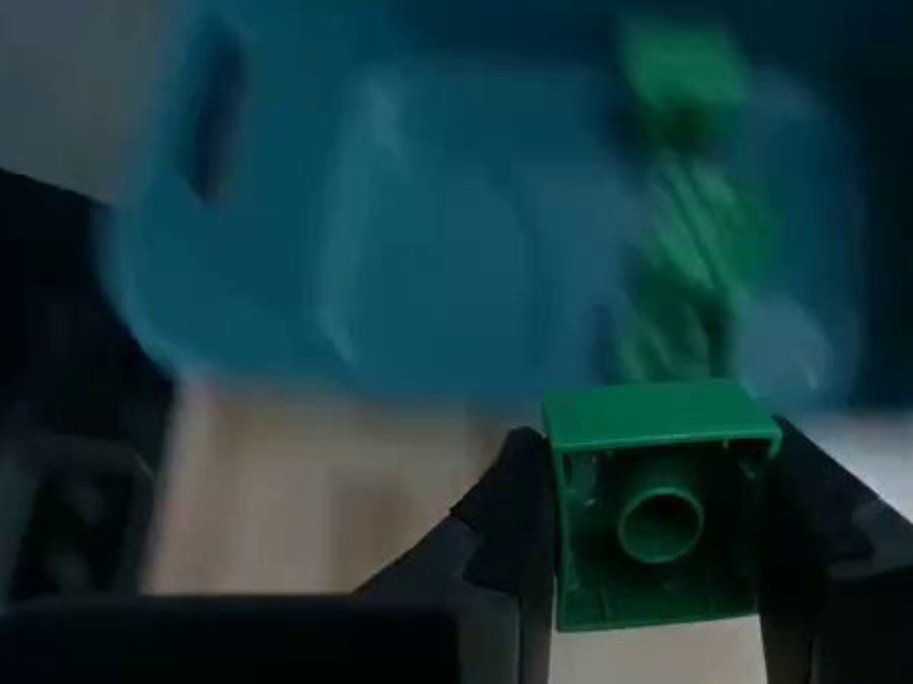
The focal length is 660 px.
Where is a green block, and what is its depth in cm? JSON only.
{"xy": [662, 445], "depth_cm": 9.0}
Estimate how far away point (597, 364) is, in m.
0.21
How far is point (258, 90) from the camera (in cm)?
19.1
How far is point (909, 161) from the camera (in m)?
0.19
